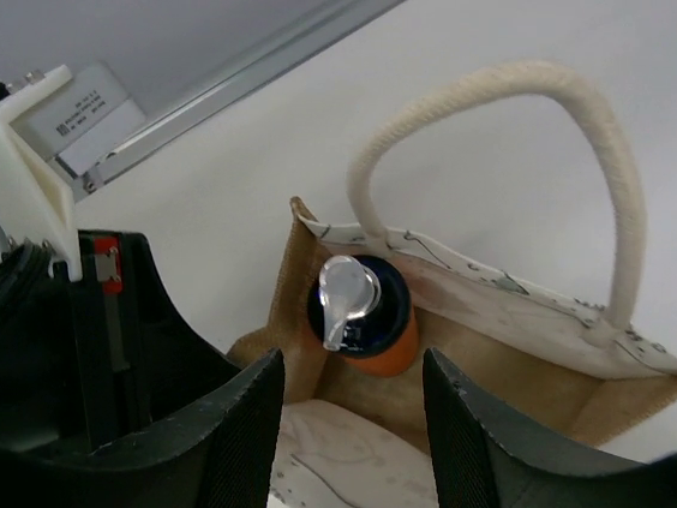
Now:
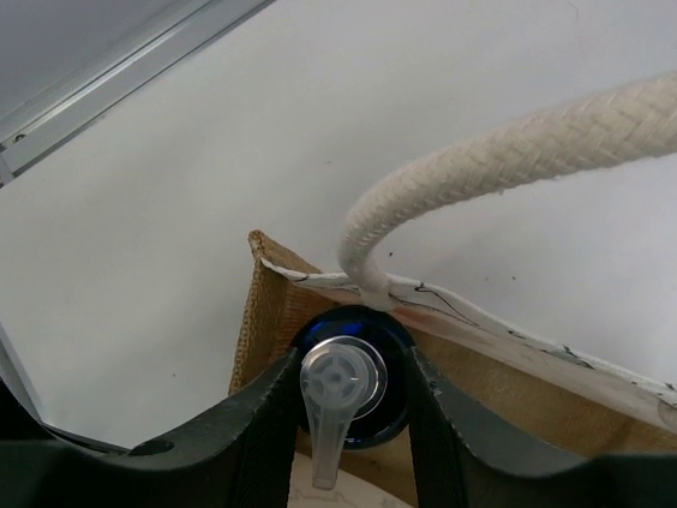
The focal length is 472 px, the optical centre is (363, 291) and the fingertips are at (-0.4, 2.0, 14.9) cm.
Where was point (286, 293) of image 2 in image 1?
[314, 250]
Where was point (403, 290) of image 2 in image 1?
[396, 238]
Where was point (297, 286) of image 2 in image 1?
[322, 244]
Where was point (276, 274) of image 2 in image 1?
[307, 230]
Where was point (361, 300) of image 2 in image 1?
[367, 250]
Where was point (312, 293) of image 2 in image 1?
[332, 251]
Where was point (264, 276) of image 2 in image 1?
[299, 229]
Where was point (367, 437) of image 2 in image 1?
[368, 347]
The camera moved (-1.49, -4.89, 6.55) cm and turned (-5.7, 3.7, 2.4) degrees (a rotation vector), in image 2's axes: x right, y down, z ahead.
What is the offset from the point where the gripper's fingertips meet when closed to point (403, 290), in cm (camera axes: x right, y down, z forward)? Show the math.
Same point in image 1: (396, 238)
Lens distortion: small
With the camera's turn undone = (396, 238) rotated by (5.7, -3.7, -2.4) degrees = (362, 189)
Disparity in y = 189 - 290 = -101 px
Pixels from centre = 189 - 291 = -102 px
Depth = (focal length · move down - pixels from centre · move ahead) / disparity = (472 · (-4.89) - (-102) · 6.55) / (-101) = (-2308.08 - (-668.1)) / (-101) = -1639.98 / (-101) = 16.2 cm
Right of the camera = (x - centre x) · depth / focal length = (403 - 363) · 16.2 / 472 = 1.4 cm
Down from the camera = (y - centre y) · depth / focal length = (290 - 291) · 16.2 / 472 = 0.0 cm
From the fingertips = (right, down, depth) - fingertips = (1.4, 0.0, 16.2) - (-0.4, 2.0, 14.9) = (1.8, -2.0, 1.3) cm
Would closing now pinch that exact spot? no
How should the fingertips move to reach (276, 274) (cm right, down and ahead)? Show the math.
Same point in image 1: (307, 230)
Lens distortion: small
With the camera's turn undone = (307, 230) rotated by (5.7, -3.7, -2.4) degrees = (271, 184)
Disparity in y = 184 - 274 = -90 px
Pixels from centre = 184 - 291 = -107 px
Depth = (focal length · move down - pixels from centre · move ahead) / disparity = (472 · (-4.89) - (-107) · 6.55) / (-90) = (-2308.08 - (-700.85)) / (-90) = -1607.23 / (-90) = 17.9 cm
Right of the camera = (x - centre x) · depth / focal length = (276 - 363) · 17.9 / 472 = -3.3 cm
Down from the camera = (y - centre y) · depth / focal length = (274 - 291) · 17.9 / 472 = -0.6 cm
From the fingertips = (right, down, depth) - fingertips = (-3.3, -0.6, 17.9) - (-0.4, 2.0, 14.9) = (-2.9, -2.6, 3.0) cm
Would closing now pinch that exact spot? no
